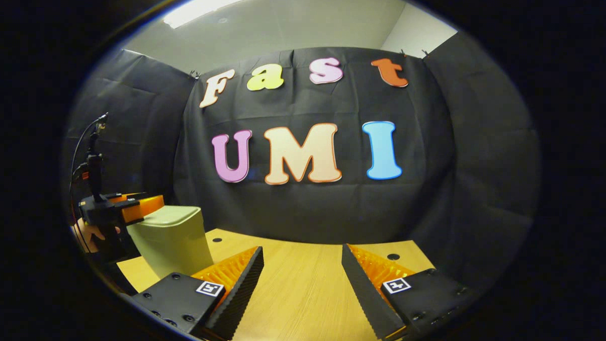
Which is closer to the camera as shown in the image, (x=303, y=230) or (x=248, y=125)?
(x=303, y=230)

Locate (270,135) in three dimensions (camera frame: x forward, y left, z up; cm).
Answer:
(76.2, 15.2, 19.1)

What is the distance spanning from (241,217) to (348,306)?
68.8 cm

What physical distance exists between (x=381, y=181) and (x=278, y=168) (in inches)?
17.40

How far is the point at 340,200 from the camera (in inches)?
25.57

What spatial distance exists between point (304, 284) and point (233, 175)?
2.142ft

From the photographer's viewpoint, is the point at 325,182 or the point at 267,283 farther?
the point at 325,182

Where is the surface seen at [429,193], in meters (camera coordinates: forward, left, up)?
(0.554, -0.544, -0.092)

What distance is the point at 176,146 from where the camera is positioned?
3.053ft

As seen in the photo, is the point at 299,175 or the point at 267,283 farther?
the point at 299,175

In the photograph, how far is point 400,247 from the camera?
1.707 feet

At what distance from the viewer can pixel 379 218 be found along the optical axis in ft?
1.985

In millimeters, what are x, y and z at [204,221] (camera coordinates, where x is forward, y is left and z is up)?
(808, 581, -322)

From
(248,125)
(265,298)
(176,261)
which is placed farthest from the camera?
(248,125)

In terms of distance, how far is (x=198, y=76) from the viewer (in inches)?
40.39

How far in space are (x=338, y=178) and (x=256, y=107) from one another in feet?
1.923

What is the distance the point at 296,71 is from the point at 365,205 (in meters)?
0.875

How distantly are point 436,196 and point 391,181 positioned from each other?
0.814ft

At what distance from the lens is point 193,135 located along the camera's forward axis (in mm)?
901

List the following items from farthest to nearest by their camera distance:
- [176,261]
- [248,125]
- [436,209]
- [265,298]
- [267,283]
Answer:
1. [248,125]
2. [436,209]
3. [267,283]
4. [265,298]
5. [176,261]

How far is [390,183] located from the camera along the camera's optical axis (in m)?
0.599

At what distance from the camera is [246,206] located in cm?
76.9

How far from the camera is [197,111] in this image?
92.2cm
